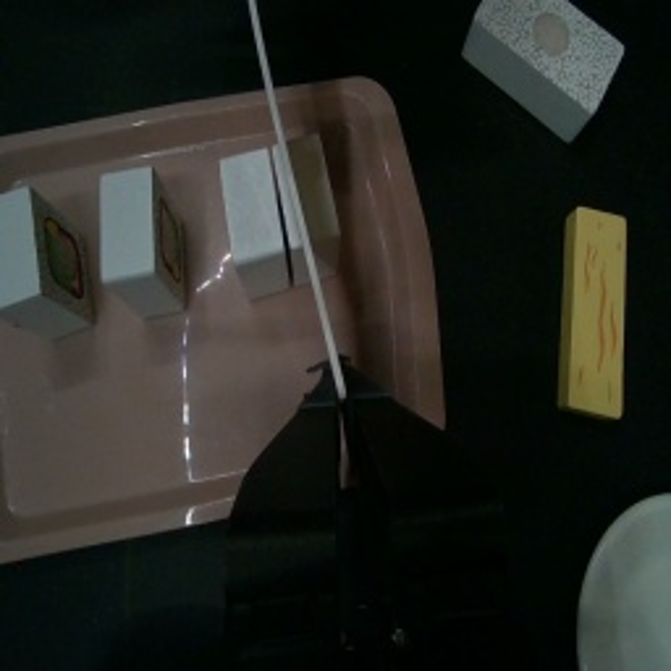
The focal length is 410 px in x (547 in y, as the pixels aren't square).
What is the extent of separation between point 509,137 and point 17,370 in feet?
0.778

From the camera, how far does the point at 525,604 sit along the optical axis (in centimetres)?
16.9

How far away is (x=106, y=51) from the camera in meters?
0.200

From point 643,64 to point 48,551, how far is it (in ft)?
1.062

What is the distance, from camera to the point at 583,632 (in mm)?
158

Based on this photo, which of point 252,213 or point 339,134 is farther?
point 339,134

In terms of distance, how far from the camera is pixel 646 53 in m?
0.214

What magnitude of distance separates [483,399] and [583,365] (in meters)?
0.043

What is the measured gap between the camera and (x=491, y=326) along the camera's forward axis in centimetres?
18.5

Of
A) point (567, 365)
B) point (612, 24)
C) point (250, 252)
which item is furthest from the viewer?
point (612, 24)

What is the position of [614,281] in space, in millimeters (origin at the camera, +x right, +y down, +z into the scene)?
(124, -19, 182)

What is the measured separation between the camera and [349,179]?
0.192 meters

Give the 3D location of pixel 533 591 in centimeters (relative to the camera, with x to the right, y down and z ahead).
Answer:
(8.2, 7.9, 16.9)

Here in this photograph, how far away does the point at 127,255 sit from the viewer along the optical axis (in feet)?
0.467

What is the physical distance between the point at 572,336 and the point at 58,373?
21.9cm

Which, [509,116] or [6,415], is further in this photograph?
[509,116]

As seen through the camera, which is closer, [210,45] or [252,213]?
[252,213]

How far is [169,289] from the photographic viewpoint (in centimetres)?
15.5

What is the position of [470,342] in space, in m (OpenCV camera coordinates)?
(0.060, 0.001, 0.184)

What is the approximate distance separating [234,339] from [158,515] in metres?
0.060

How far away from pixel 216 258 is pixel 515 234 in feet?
0.454

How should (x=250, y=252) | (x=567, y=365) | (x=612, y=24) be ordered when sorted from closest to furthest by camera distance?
(x=250, y=252)
(x=567, y=365)
(x=612, y=24)

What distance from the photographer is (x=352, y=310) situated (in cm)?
18.1
